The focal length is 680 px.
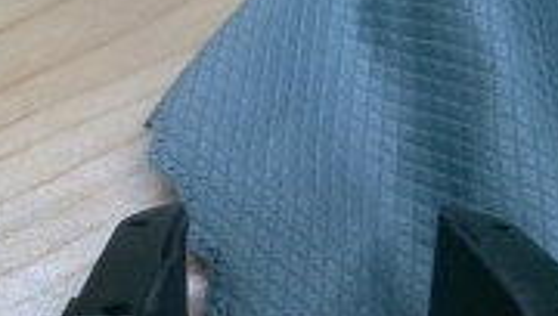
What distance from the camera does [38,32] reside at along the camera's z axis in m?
0.14

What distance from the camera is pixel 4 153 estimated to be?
12.4cm

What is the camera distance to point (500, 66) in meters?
0.11

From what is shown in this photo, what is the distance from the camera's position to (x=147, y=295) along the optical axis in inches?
2.81

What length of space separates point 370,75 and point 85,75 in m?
0.06

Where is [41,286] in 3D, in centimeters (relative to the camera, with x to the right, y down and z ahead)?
(-4.0, 2.2, 11.0)

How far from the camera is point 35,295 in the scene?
109 millimetres

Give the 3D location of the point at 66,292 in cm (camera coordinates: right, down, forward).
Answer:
(-3.6, 2.3, 11.0)

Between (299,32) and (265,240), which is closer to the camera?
(265,240)

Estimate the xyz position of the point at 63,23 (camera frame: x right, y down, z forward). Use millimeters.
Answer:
(-45, -28, 143)

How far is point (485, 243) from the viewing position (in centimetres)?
8.2

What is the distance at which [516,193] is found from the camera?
10.3 centimetres

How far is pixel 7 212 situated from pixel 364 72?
67mm

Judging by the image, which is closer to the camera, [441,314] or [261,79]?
[441,314]

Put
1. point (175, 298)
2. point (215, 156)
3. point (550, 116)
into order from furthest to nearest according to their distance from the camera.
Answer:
point (550, 116), point (215, 156), point (175, 298)

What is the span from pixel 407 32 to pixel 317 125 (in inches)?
1.02

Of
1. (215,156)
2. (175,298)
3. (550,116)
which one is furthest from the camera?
(550,116)

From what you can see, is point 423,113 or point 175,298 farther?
point 423,113

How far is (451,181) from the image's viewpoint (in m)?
0.10

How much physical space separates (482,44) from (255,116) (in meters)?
0.04

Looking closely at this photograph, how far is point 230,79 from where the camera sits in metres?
0.11

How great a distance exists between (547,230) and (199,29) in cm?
8.0
